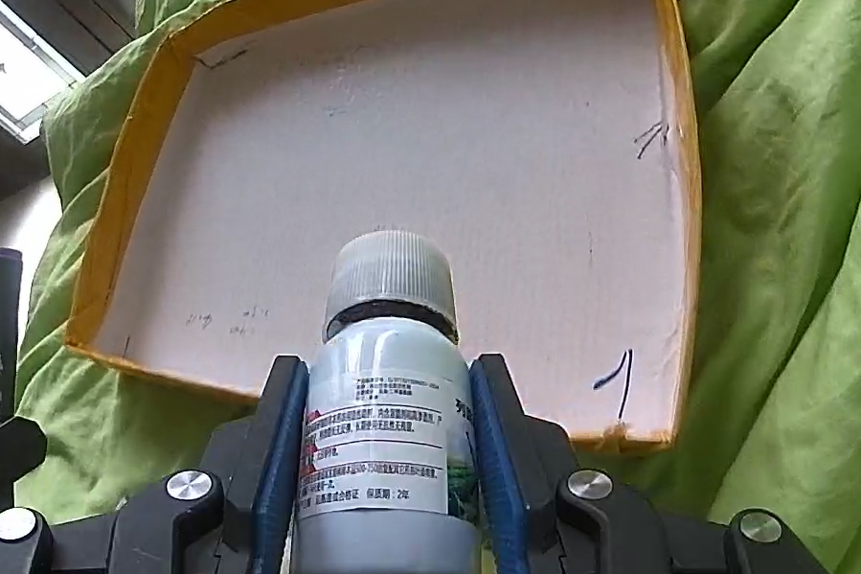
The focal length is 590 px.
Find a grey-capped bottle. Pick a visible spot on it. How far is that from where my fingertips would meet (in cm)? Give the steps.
Where the fingertips would meet: at (385, 389), depth: about 12.9 cm
Grey-capped bottle: at (388, 450), depth: about 9.0 cm
Ahead = object depth - fingertip depth = 9.0 - 12.9 = -3.9 cm
Right of the fingertips: about 0.0 cm
Down from the fingertips: about 0.0 cm
Distance = sqrt(ahead^2 + right^2 + down^2) = sqrt((-3.9)^2 + 0.0^2 + 0.0^2) = 3.9 cm
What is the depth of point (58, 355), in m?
0.341
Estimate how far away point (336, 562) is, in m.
0.080
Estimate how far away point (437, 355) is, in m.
0.104
